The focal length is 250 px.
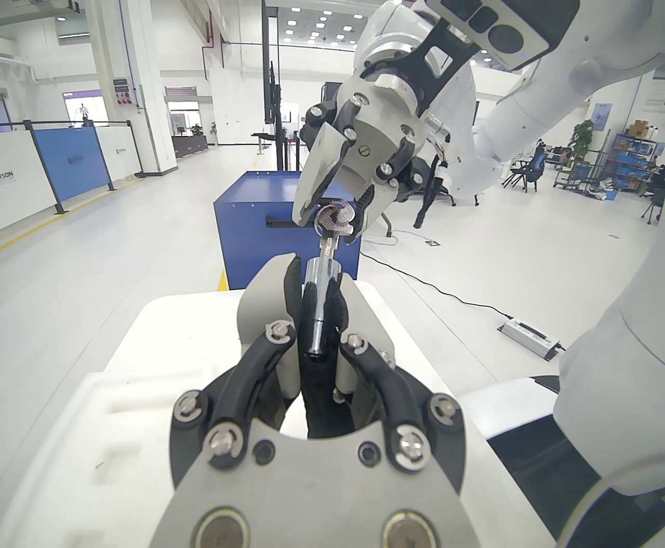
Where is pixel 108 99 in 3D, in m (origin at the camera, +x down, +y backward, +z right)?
(-3.216, -4.116, -3.766)

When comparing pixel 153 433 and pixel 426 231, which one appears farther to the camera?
pixel 426 231

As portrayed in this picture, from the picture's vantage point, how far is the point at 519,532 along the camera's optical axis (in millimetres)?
243

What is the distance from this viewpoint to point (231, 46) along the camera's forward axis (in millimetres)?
5436

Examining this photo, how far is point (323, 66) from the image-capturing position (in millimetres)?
5271

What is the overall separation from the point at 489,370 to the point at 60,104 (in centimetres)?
724.4

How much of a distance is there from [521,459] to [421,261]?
71.49 inches

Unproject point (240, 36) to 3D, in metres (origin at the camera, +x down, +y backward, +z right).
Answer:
(-5.546, -5.355, -1.784)

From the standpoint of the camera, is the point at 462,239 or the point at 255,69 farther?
the point at 255,69

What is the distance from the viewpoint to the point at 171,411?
1.130ft

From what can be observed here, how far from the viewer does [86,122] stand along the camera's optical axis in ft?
11.623

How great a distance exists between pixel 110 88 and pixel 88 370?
5.435 meters

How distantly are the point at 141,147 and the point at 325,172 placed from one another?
20.828 feet

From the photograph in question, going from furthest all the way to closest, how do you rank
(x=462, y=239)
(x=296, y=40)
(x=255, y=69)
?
1. (x=255, y=69)
2. (x=296, y=40)
3. (x=462, y=239)

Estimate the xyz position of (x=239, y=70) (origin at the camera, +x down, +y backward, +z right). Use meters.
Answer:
(-4.944, -5.678, -1.865)

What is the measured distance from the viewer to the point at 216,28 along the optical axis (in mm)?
5303

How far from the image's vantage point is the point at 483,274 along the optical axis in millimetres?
2047

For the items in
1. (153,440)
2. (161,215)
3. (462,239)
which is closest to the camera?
(153,440)

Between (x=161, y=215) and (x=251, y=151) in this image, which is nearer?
(x=161, y=215)

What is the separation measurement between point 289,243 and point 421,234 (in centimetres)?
246.4

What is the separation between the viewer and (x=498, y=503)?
0.271 m

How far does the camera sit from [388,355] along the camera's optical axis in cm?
8.9

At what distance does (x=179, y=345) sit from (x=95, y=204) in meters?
4.430
